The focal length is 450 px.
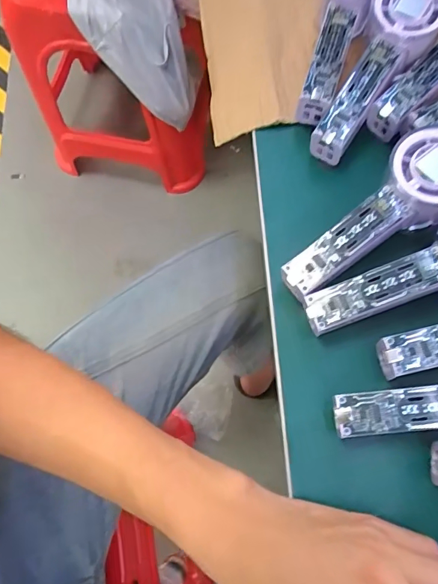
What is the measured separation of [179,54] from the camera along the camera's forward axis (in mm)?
856

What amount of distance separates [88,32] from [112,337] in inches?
25.27

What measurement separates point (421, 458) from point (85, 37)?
901 mm

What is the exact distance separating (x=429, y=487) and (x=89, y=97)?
1.43m

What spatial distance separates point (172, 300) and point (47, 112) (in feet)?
2.64

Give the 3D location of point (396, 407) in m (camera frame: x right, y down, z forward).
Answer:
(0.106, 0.068, 0.269)

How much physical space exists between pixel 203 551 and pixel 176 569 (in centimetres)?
72.7

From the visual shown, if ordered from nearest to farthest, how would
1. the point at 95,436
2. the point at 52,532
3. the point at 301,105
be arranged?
the point at 95,436, the point at 301,105, the point at 52,532

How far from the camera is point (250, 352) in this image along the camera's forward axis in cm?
73.2

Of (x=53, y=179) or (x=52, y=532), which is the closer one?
(x=52, y=532)

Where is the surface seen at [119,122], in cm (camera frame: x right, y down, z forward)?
(-31.4, -53.6, 142.9)

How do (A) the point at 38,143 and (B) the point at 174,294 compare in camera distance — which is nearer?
(B) the point at 174,294

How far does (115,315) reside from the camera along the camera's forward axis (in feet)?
1.73

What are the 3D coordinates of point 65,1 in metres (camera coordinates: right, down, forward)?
(-0.288, -0.545, 0.847)

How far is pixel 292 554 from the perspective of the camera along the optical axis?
231mm

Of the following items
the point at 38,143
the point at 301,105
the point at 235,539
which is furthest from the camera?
the point at 38,143

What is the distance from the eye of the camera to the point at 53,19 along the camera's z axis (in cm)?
84.5

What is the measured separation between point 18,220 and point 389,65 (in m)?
1.12

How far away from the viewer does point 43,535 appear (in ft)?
1.38

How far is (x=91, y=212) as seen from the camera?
1.21m

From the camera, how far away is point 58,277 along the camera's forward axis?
1218mm

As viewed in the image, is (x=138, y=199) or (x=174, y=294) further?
(x=138, y=199)

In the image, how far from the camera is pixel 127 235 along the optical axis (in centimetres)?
120.6
